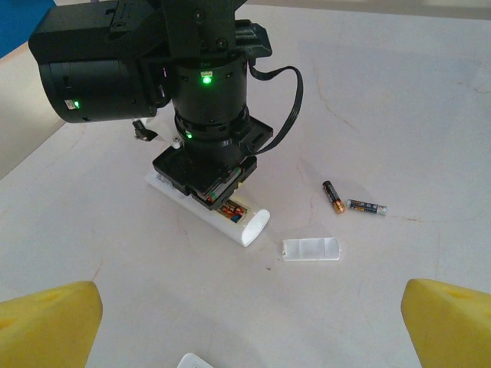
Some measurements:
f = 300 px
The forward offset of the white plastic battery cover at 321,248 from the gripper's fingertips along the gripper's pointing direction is 19.2 cm.
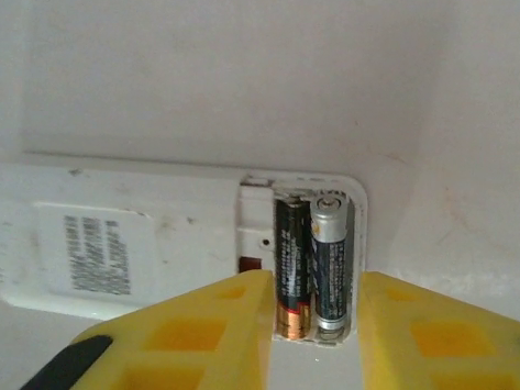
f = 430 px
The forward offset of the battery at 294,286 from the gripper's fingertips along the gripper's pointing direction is 2.2 cm.
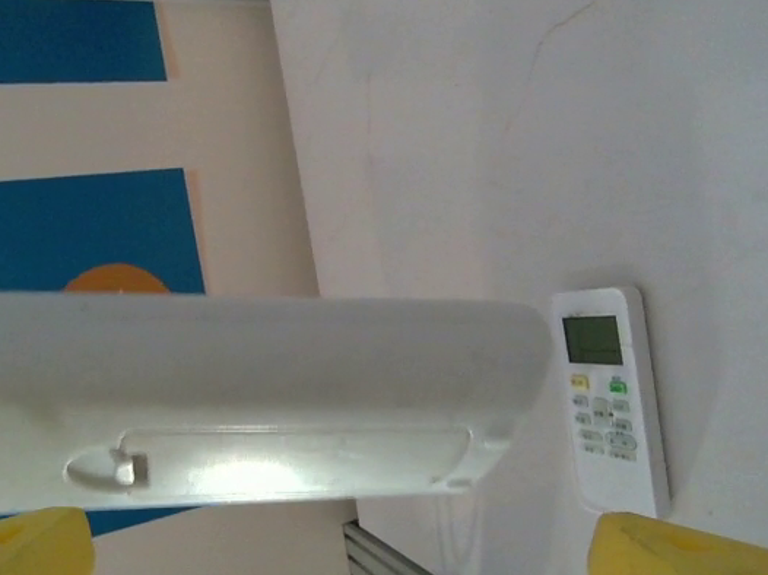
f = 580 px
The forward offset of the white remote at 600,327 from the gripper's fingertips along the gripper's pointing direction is 20.8 cm.
